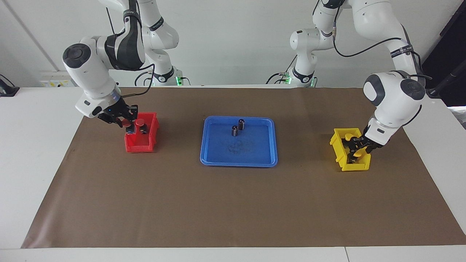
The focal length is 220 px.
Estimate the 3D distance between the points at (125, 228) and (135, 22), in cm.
70.1
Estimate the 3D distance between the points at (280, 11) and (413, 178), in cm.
126.6
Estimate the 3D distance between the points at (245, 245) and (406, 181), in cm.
73.2
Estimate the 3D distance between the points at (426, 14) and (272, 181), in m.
1.743
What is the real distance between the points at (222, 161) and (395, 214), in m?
0.703
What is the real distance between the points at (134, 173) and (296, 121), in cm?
78.4
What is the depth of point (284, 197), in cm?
89.0
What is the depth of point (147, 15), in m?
0.993
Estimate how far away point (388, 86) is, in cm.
67.5
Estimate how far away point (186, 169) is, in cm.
95.1
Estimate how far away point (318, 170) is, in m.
0.960
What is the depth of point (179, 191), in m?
0.895
